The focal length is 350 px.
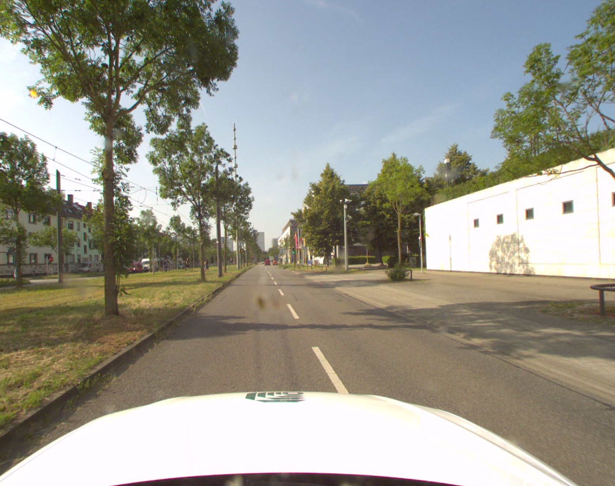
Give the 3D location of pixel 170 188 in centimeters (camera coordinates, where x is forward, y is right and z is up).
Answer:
(1850, -746, 288)

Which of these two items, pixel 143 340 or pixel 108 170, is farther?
pixel 108 170

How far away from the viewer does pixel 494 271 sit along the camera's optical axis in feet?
78.5

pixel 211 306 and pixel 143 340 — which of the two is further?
pixel 211 306

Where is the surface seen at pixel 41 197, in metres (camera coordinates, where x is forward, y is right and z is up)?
(20.04, -16.20, 2.76)

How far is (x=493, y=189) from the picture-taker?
23998 millimetres

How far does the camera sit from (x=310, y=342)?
251 inches

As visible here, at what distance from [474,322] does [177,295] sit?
1025 centimetres

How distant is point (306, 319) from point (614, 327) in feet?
19.7

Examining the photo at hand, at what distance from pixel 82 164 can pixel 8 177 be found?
60.2 feet

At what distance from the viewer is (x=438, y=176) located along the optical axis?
134 ft

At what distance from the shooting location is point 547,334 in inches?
276

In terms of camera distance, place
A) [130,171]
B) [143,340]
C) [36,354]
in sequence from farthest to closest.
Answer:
[130,171], [143,340], [36,354]

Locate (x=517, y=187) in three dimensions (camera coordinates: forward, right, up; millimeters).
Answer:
(21903, 11843, 3078)

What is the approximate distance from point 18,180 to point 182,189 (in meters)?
9.43

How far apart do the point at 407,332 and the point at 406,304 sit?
4.24 m

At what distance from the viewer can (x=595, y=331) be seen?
716cm

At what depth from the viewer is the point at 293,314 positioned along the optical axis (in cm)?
962

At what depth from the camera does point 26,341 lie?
5.70m

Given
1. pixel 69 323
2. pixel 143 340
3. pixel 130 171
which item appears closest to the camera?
pixel 143 340

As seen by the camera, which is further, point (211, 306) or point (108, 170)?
point (211, 306)

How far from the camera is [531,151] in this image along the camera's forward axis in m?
9.75

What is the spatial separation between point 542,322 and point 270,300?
8.06m
